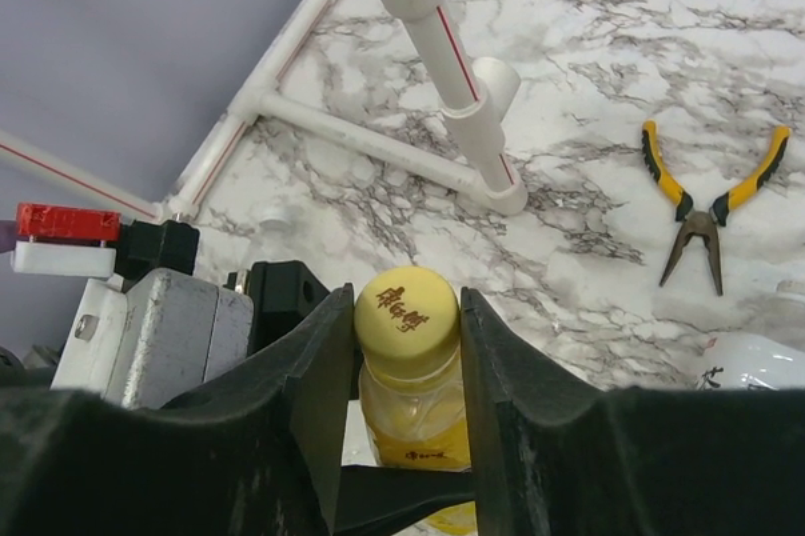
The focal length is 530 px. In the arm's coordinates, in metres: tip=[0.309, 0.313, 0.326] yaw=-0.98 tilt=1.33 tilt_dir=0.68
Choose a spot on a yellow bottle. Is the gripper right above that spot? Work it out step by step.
Yellow bottle: at (407, 311)
Where the gripper would land: (410, 302)
Error right in the picture ≈ 0.002 m
Error up in the picture ≈ -0.005 m
Picture right, in the arm's axes = (cos(yaw), sin(yaw)) = (cos(-0.98), sin(-0.98)) = (0.557, -0.830)
Picture up, in the arm's axes = (-sin(yaw), cos(yaw)) = (0.830, 0.557)
Move = error right · picture right + error up · picture up = 0.002 · (0.557, -0.830) + (-0.005) · (0.830, 0.557) = (-0.003, -0.004) m
New position = tip + move = (0.309, 0.313) + (-0.003, -0.004) = (0.306, 0.309) m
Distance to move = √((-0.003)² + (-0.004)²) = 0.005 m
Lined up (within 0.02 m)? 0.005 < 0.02, so yes
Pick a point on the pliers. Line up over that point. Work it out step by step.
Pliers: at (698, 223)
Where the gripper would land: (410, 302)
Error right in the picture ≈ 0.127 m
Error up in the picture ≈ 0.139 m
Picture right, in the arm's axes = (cos(yaw), sin(yaw)) = (cos(-0.98), sin(-0.98)) = (0.557, -0.830)
Picture up, in the arm's axes = (-sin(yaw), cos(yaw)) = (0.830, 0.557)
Move = error right · picture right + error up · picture up = 0.127 · (0.557, -0.830) + 0.139 · (0.830, 0.557) = (0.186, -0.028) m
New position = tip + move = (0.309, 0.313) + (0.186, -0.028) = (0.495, 0.285) m
Distance to move = √(0.186² + (-0.028)²) = 0.188 m
Lined up already (within 0.02 m)? 0.188 ≥ 0.02, so no
